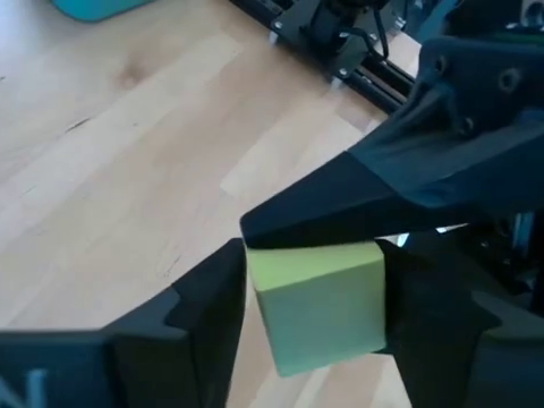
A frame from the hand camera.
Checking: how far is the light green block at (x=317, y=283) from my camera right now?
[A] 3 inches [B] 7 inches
A
